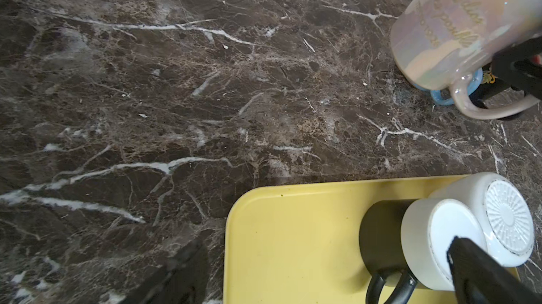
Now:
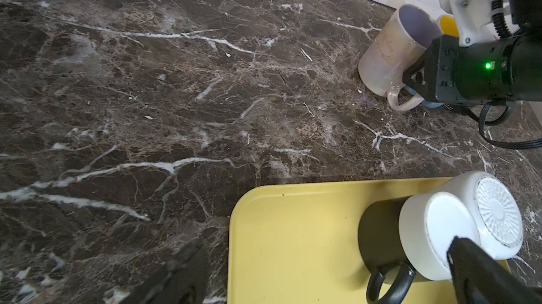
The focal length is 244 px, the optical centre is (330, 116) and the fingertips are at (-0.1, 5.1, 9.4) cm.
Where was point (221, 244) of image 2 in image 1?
[218, 246]
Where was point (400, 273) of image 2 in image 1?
[400, 281]
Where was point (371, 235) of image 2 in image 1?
[373, 236]
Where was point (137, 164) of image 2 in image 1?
[132, 164]
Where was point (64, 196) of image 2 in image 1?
[58, 199]
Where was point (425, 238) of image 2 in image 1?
[428, 249]
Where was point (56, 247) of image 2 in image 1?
[51, 250]
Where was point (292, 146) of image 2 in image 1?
[292, 143]
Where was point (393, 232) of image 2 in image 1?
[395, 237]
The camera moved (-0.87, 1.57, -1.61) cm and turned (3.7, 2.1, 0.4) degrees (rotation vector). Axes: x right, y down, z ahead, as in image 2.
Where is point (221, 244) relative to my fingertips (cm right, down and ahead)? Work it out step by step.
In image 1: (218, 246)
Lens distortion: small
With the camera's turn undone = (218, 246) rotated by (-3.7, -2.1, -0.4) degrees = (203, 270)
Disparity in y = 270 − 244 = 26 px
Pixels from centre = 270 − 116 = 154 px
Depth = (focal length × move down − pixels from centre × move ahead) / disparity = (244 × 1.57 − 154 × (-1.61)) / 26 = (383.08 − (-247.94)) / 26 = 631.02 / 26 = 24.3 cm
Right of the camera ≈ -10.8 cm
Down from the camera ≈ 12.0 cm
Offset = (right, down, depth) − fingertips = (-10.8, 12.0, 24.3) − (-0.1, 5.1, 9.4) = (-10.7, 6.9, 14.9) cm
If I closed now, would that point be between the fingertips? no
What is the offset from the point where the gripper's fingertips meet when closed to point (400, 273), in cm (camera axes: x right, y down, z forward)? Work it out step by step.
In image 1: (400, 281)
Lens distortion: small
With the camera's turn undone = (400, 281) rotated by (-3.7, -2.1, -0.4) degrees = (395, 303)
Disparity in y = 303 − 273 = 30 px
Pixels from centre = 303 − 116 = 187 px
Depth = (focal length × move down − pixels from centre × move ahead) / disparity = (244 × 1.57 − 187 × (-1.61)) / 30 = (383.08 − (-301.07)) / 30 = 684.15 / 30 = 22.8 cm
Right of the camera ≈ 6.5 cm
Down from the camera ≈ 13.9 cm
Offset = (right, down, depth) − fingertips = (6.5, 13.9, 22.8) − (-0.1, 5.1, 9.4) = (6.6, 8.8, 13.4) cm
If I closed now, would that point be between the fingertips? no
